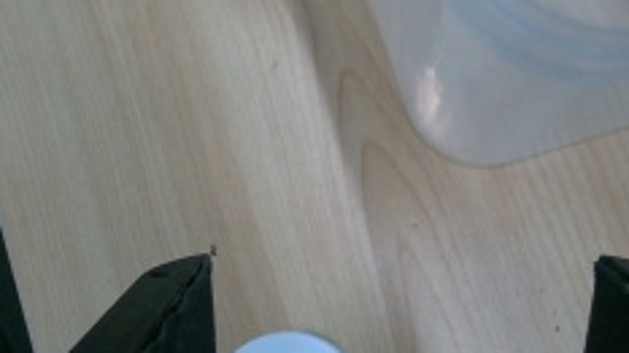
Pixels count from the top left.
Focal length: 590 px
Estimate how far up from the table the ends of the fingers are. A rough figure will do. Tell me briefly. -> To bring its tips level with the table, the hand must descend 9 cm.
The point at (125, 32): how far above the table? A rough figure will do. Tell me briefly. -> Measured up from the table, the point at (125, 32) is at 0 cm.
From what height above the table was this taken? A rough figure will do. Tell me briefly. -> The camera is 21 cm above the table.
